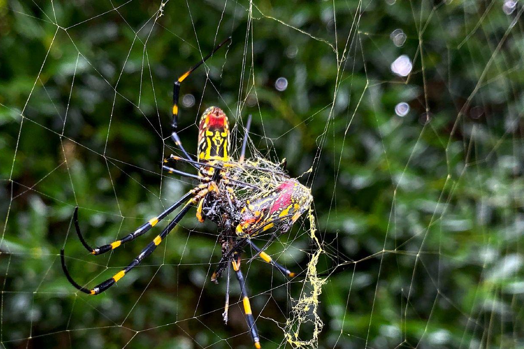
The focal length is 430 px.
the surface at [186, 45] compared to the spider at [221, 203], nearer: spider at [221, 203]
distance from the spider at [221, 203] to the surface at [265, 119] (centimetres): 4.5
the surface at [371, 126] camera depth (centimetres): 14.0
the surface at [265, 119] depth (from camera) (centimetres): 12.8
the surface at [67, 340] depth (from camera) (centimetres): 12.6
